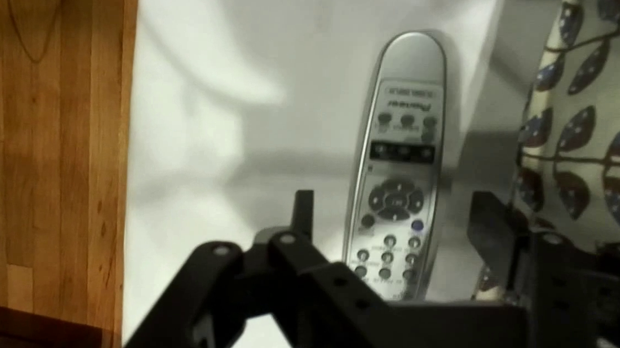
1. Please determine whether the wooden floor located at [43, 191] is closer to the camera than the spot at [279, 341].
no
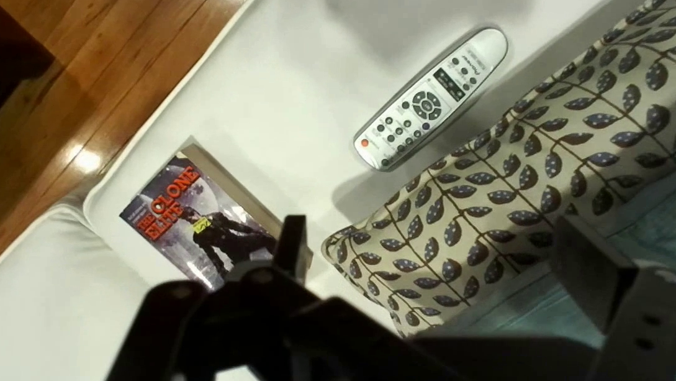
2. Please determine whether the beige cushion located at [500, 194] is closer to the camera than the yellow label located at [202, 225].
yes
